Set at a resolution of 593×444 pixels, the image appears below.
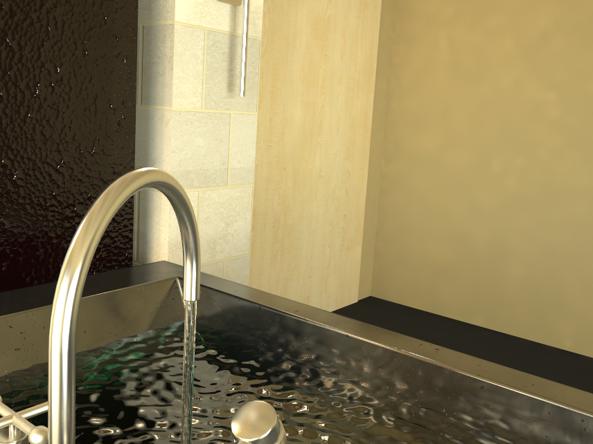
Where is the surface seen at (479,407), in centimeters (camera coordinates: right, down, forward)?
(38, 38, 127)

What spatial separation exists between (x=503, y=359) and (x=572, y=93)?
150cm

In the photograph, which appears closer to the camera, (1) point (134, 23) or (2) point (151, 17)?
(1) point (134, 23)

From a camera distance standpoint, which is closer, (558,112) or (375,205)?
(558,112)

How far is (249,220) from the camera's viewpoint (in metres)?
2.69

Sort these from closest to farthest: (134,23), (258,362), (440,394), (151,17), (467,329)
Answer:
(440,394) → (258,362) → (134,23) → (151,17) → (467,329)

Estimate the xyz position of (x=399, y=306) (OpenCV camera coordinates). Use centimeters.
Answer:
(69, 56, 410)

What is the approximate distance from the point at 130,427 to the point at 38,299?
528mm

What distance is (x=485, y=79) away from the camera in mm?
3594

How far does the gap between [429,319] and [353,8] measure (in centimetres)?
196

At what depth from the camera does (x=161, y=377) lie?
144cm

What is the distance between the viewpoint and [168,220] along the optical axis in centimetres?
234

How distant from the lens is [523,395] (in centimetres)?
121

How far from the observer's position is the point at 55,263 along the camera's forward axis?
2027 millimetres

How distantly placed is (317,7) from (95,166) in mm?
1762

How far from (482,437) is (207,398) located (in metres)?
0.58

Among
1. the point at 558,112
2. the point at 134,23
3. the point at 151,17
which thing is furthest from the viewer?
the point at 558,112

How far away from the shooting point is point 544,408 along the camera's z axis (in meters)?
1.18

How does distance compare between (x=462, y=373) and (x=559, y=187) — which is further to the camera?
(x=559, y=187)

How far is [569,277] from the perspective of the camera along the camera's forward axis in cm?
342

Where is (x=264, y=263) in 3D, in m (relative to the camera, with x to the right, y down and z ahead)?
(-0.17, 0.22, 3.32)

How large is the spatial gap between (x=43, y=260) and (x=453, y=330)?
2500 millimetres

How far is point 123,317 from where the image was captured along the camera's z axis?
1.67 metres
